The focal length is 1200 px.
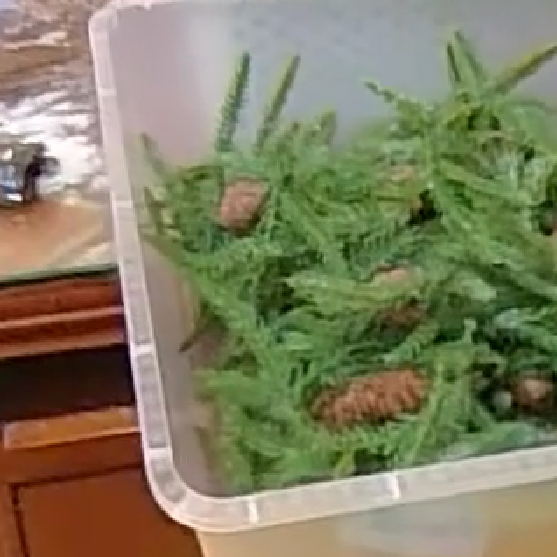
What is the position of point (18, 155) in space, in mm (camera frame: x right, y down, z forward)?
(-156, -74, 714)

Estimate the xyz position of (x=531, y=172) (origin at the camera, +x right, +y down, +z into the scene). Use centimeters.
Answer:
(10.7, -4.5, 50.7)

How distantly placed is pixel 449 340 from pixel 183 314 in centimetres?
14.8

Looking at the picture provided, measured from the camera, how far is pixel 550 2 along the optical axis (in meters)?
0.669

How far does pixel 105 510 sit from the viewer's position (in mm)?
797

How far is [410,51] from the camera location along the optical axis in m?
0.689

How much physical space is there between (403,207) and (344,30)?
0.192 meters

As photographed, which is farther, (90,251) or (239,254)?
(90,251)

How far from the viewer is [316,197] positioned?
527 mm

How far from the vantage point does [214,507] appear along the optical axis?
0.370m

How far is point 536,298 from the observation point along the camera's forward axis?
0.500m

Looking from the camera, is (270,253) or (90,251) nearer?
(270,253)

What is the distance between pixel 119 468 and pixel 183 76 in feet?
0.837

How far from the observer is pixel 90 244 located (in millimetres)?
671

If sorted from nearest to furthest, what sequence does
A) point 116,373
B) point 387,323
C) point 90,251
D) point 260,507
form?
1. point 260,507
2. point 387,323
3. point 90,251
4. point 116,373

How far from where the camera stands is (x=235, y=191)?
0.532 metres

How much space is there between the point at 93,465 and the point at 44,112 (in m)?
0.231

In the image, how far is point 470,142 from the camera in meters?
0.551

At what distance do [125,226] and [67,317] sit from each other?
0.213m

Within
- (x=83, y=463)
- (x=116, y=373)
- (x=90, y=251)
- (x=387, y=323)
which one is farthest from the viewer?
(x=116, y=373)

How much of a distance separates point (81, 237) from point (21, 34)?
299mm

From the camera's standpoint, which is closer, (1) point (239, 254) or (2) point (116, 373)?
(1) point (239, 254)

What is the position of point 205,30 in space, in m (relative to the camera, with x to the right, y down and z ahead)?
(-0.042, -0.142, 0.679)
